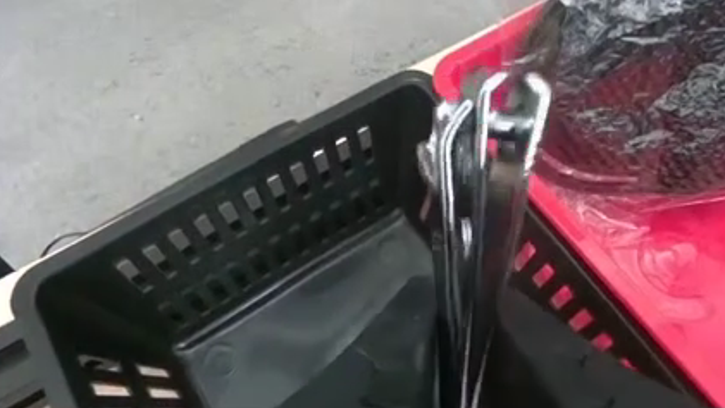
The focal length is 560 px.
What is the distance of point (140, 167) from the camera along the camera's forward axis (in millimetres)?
1203

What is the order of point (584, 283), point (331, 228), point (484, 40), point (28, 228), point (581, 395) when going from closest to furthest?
point (581, 395)
point (584, 283)
point (484, 40)
point (331, 228)
point (28, 228)

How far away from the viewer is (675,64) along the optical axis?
142 mm

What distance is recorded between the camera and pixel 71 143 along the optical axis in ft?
4.080

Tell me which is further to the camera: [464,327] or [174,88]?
[174,88]

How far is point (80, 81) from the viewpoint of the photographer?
131.9 cm

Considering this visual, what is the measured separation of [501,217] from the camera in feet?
0.272

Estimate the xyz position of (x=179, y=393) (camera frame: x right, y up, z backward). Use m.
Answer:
(-0.050, -0.052, -0.157)

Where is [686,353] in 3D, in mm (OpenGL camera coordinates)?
(67, -31, -110)

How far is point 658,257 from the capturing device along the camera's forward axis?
17.3cm

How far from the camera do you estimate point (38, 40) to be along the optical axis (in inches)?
54.45

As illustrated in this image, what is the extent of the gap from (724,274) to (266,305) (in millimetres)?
146

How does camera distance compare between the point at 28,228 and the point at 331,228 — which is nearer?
the point at 331,228

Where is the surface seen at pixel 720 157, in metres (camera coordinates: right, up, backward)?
(0.106, 0.014, -0.156)

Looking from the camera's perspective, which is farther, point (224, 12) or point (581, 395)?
point (224, 12)

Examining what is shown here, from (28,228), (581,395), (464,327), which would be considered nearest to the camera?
(581,395)

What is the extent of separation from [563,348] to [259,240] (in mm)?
104

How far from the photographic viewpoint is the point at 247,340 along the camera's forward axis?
0.170 meters

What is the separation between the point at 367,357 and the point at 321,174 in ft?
0.294

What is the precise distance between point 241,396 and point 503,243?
0.357 ft

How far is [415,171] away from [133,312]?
8.6 cm

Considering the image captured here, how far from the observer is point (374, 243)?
0.594 ft

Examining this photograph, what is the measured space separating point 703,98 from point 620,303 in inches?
2.71
